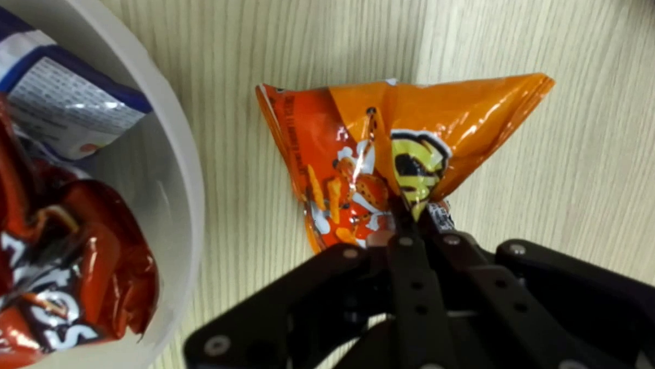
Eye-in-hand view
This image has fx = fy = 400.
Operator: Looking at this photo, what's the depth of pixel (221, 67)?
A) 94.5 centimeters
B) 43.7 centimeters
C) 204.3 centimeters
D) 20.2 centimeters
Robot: D
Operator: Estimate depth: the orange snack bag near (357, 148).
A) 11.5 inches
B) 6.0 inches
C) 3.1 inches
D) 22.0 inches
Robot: B
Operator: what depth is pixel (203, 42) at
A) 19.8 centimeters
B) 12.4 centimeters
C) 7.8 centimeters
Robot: A
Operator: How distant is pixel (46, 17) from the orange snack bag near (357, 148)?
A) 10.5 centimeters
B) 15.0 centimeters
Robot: B
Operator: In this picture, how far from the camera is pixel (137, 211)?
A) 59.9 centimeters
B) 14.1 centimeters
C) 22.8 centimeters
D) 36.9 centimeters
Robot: C
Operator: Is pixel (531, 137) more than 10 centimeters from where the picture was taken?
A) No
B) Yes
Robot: B
